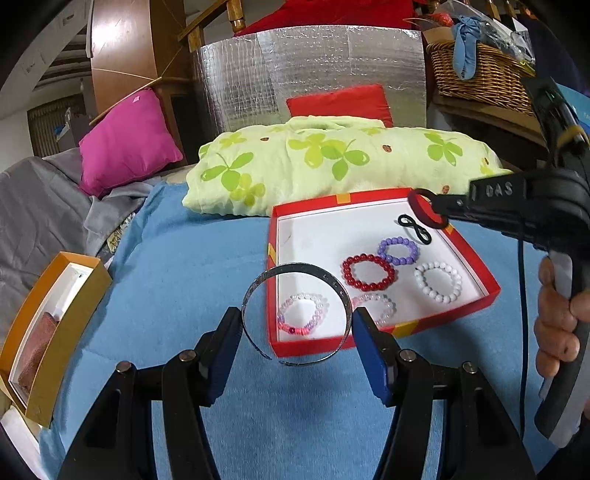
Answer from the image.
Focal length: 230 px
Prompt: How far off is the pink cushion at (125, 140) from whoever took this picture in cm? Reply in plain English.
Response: Roughly 51.2 centimetres from the viewpoint.

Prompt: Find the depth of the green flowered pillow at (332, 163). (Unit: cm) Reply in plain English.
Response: Estimated at 39.0 centimetres.

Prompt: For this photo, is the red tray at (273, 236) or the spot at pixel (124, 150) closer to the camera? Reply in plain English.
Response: That would be the red tray at (273, 236).

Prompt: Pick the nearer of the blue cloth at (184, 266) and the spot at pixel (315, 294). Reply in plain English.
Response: The spot at pixel (315, 294) sits closer.

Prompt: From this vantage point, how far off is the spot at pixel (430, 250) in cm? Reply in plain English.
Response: Somewhere near 28.3 centimetres.

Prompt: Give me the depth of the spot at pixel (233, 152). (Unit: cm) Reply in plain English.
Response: Estimated at 42.5 centimetres.

